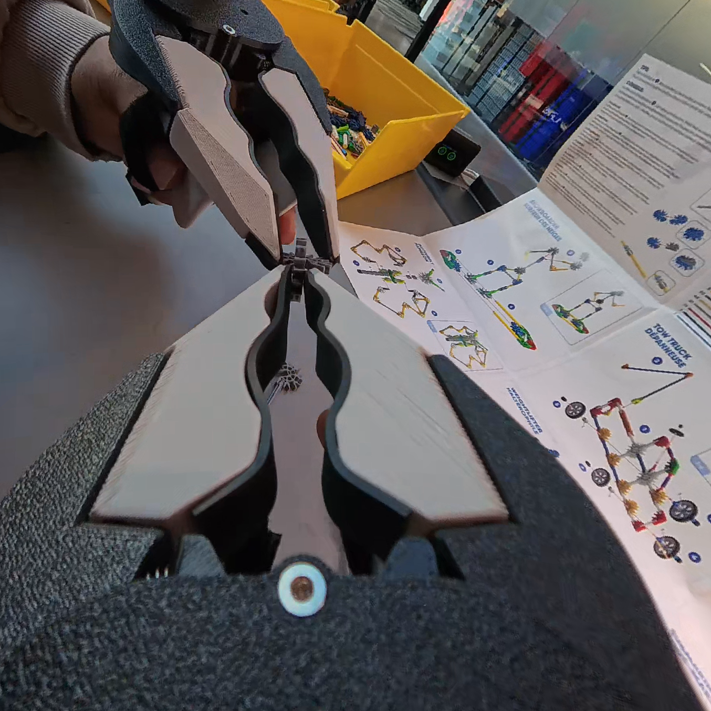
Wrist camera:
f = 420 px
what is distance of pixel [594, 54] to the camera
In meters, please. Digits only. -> 3.911
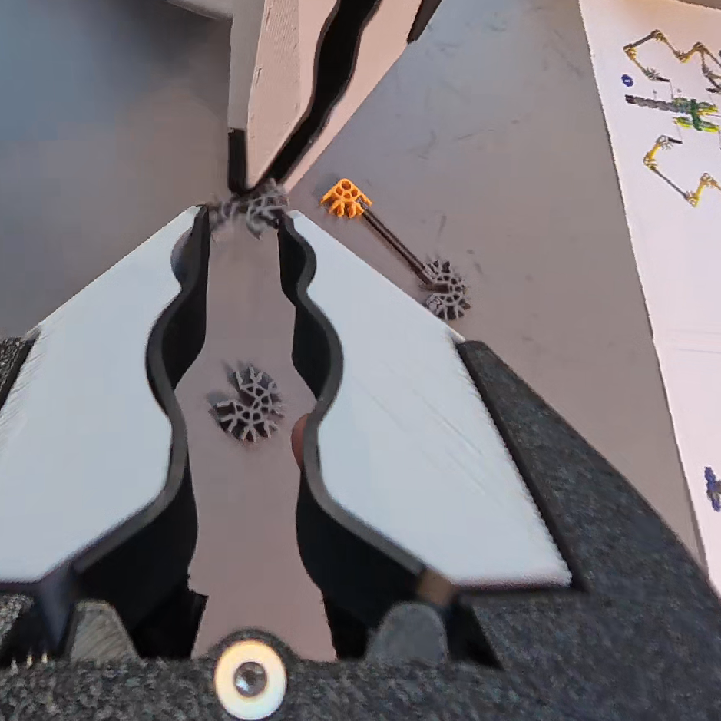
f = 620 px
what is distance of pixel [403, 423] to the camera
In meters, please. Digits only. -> 0.086
